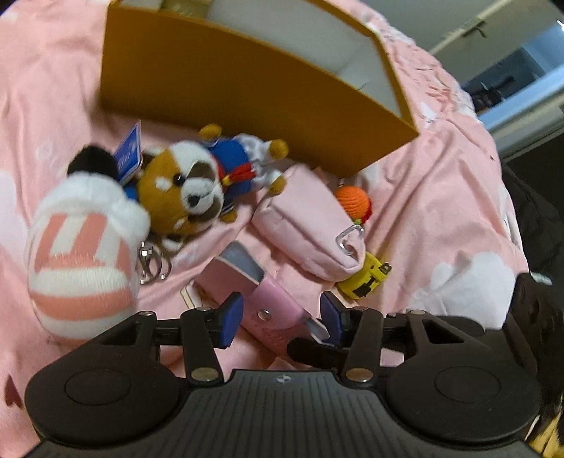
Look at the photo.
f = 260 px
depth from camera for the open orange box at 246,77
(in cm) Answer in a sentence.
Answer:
The estimated depth of the open orange box at 246,77 from the camera is 17.3 cm.
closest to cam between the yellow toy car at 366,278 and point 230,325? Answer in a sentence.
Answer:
When the yellow toy car at 366,278 and point 230,325 are compared by distance to the camera, the closer is point 230,325.
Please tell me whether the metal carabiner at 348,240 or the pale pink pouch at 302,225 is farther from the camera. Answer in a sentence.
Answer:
Depth comparison of the metal carabiner at 348,240 and the pale pink pouch at 302,225: the farther is the metal carabiner.
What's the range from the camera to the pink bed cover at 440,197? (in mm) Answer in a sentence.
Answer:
From the viewpoint of this photo, the pink bed cover at 440,197 is 277 mm away.
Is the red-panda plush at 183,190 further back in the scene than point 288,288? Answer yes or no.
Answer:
No.
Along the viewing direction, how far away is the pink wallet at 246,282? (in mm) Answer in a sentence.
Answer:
From the viewpoint of this photo, the pink wallet at 246,282 is 163 mm away.
